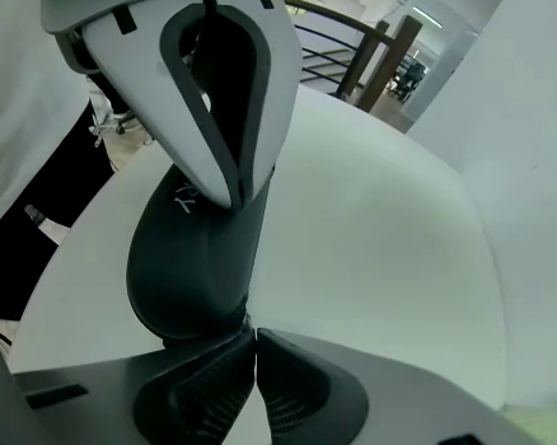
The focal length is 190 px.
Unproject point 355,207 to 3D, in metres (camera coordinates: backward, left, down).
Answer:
(-0.212, -0.087, -0.017)

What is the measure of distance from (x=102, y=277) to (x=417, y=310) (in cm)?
28.2

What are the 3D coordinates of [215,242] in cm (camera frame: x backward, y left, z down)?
(-8.6, 2.9, 0.9)

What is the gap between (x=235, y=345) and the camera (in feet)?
0.30

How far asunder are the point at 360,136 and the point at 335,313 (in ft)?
0.99

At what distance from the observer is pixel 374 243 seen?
19.3cm

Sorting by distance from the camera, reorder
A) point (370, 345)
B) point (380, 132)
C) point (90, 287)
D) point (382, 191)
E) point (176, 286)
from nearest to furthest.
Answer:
point (176, 286), point (90, 287), point (370, 345), point (382, 191), point (380, 132)

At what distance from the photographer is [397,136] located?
1.250 ft

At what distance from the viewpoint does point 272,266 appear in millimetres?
148

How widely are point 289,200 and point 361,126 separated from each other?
0.27m

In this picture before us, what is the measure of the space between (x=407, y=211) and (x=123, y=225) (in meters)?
0.32

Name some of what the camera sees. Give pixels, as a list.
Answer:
- glasses case (187,277)

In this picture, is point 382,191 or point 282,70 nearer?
point 282,70

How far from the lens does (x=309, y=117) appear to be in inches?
11.78

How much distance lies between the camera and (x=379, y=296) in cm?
16.0

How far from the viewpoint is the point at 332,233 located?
0.18 metres

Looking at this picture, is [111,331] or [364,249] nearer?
[111,331]

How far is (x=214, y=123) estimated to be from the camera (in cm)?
6.9
